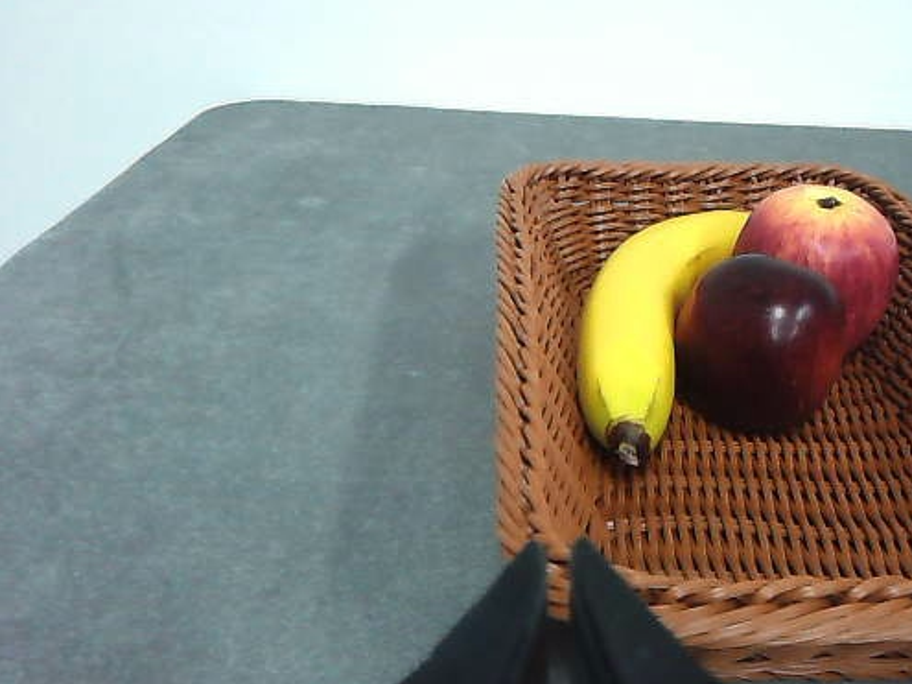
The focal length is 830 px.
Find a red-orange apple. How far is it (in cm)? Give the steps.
Location: (826, 229)
Endpoints: (767, 197), (889, 302)
Size in pixels = sqrt((889 - 767)^2 + (302 - 197)^2) = 161 px
True size ≈ 6.7 cm
Distance = focal length * true size / size in pixels = 830 * 6.7 / 161 = 34.5 cm
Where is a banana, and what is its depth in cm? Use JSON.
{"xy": [645, 279], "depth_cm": 34.4}
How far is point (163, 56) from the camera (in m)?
0.674
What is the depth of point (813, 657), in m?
0.233
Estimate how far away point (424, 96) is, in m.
0.697
